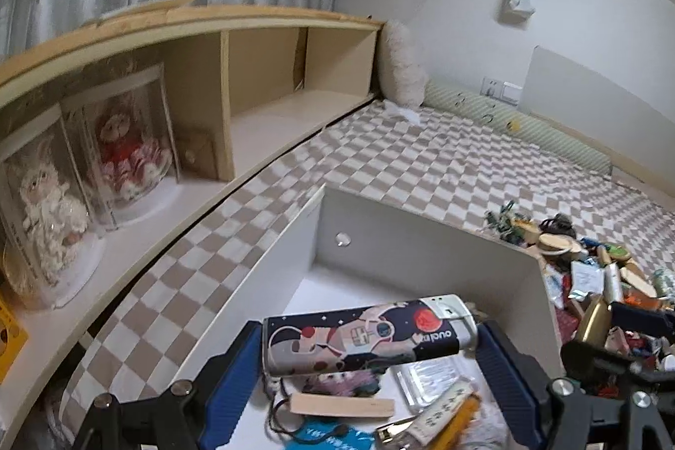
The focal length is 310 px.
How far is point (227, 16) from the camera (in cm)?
28.8
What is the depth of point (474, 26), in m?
0.96
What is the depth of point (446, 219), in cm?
56.2
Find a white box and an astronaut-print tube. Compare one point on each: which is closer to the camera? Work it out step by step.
White box: pixel (400, 254), depth ≈ 35.8 cm
Astronaut-print tube: pixel (375, 337), depth ≈ 10.6 cm
Depths: 10.6 < 35.8
Closer: astronaut-print tube
